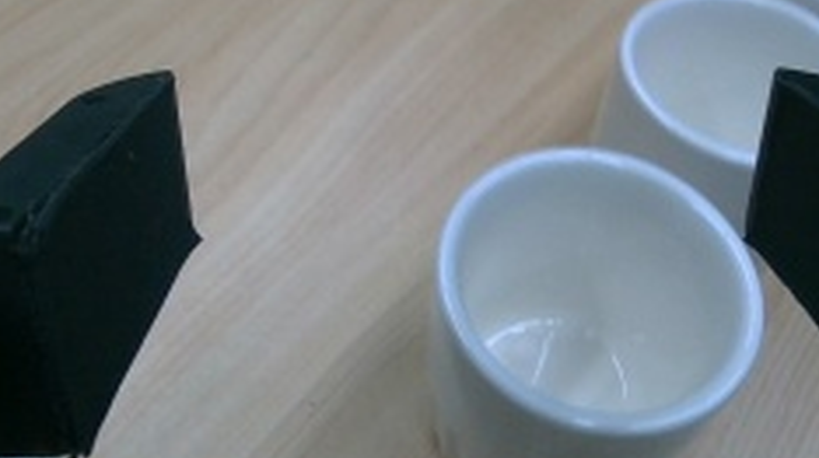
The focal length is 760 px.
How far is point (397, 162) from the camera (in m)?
0.252
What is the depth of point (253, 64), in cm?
27.9
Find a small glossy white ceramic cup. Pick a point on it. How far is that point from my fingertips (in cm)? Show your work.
Where the fingertips would meet: at (461, 114), depth ~ 10.8 cm
Small glossy white ceramic cup: at (600, 295), depth ~ 19.4 cm
Forward = object depth - fingertip depth = 19.4 - 10.8 = 8.6 cm
Right of the fingertips ~ 3.9 cm
Down from the fingertips ~ 4.3 cm
Distance = sqrt(forward**2 + right**2 + down**2) = sqrt(8.6**2 + 3.9**2 + 4.3**2) = 10.4 cm
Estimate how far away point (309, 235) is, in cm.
23.2
